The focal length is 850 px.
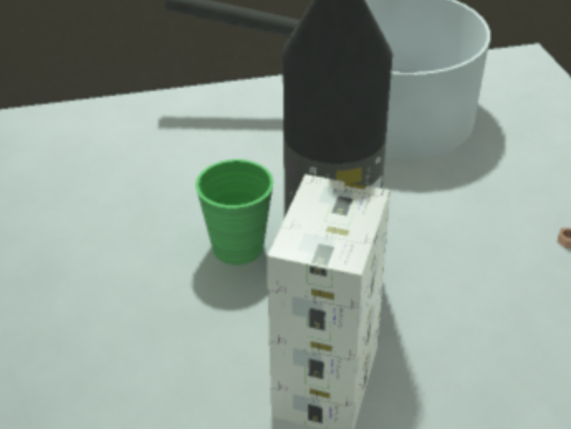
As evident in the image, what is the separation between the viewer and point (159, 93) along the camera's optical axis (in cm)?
105.2

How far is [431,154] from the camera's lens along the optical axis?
3.095ft

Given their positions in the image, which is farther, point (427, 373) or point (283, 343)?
point (427, 373)

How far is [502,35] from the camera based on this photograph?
270.1 cm

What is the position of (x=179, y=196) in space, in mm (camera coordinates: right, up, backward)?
(-112, 20, -899)

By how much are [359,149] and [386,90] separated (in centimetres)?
5.3

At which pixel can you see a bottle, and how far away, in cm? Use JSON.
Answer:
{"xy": [336, 85], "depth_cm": 63.6}

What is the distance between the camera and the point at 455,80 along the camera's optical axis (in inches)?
34.91

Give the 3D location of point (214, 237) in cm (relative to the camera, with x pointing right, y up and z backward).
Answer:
(-6.7, -2.1, -80.2)

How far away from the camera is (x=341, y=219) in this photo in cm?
60.1

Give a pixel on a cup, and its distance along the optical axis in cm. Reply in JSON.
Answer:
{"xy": [235, 222], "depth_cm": 77.4}

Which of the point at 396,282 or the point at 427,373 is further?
the point at 396,282

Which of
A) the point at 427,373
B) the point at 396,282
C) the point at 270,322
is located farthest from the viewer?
the point at 396,282

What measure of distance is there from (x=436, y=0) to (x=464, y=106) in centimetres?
16.2

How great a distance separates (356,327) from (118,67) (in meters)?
2.12

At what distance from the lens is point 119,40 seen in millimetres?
2689

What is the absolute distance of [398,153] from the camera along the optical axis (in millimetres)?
935

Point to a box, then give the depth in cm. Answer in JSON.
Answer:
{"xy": [326, 302], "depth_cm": 58.4}

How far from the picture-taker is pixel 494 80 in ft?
3.51

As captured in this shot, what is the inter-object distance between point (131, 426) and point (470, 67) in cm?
49.8
